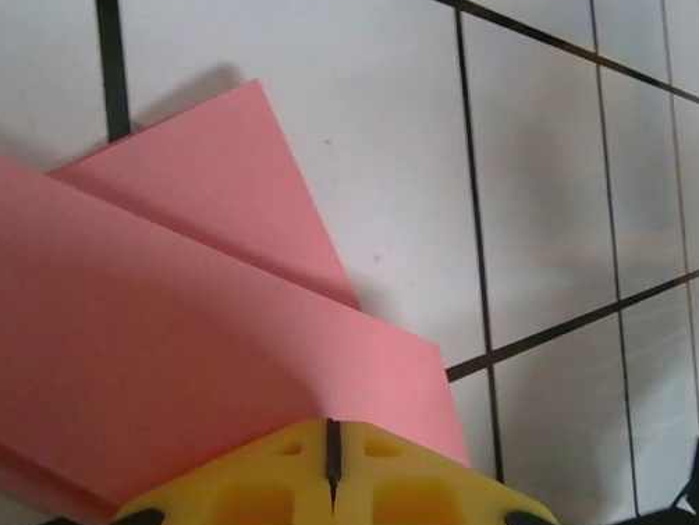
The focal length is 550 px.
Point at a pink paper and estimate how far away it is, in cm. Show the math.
Pixel: (116, 353)
Edge pixels: (78, 507), (194, 241)
Size in pixels = sqrt((194 - 78)^2 + (507 - 241)^2) = 290 px
True size: about 4.0 cm
Depth = focal length * true size / size in pixels = 550 * 4.0 / 290 = 7.6 cm
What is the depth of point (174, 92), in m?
0.093
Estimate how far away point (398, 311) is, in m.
0.129
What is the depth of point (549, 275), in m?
0.182
